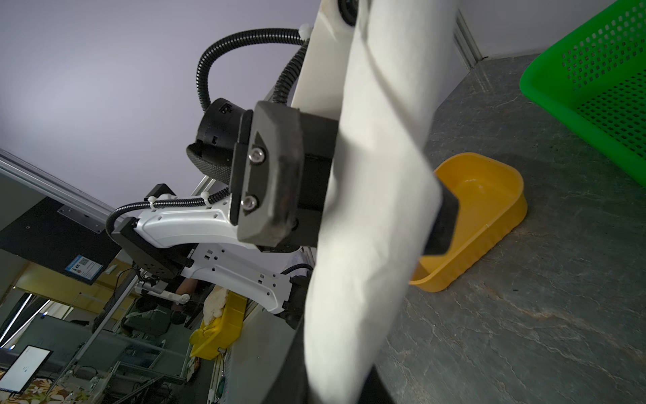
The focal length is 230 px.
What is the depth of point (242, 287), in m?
0.419
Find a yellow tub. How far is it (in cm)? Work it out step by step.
Position in the image: (216, 335)
Edges: (212, 321), (234, 341)
Apparent size = sqrt((234 - 212)**2 + (341 - 321)**2) = 30 px
Physical size ~ 10.1 cm
Depth = focal length * physical size / apparent size = 230 * 10.1 / 30 = 77.4 cm
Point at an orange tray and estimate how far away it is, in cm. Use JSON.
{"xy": [483, 181], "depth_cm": 43.8}
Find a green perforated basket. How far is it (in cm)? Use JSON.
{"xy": [584, 80], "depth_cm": 37.7}
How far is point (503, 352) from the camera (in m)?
0.293
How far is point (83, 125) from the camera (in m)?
0.559
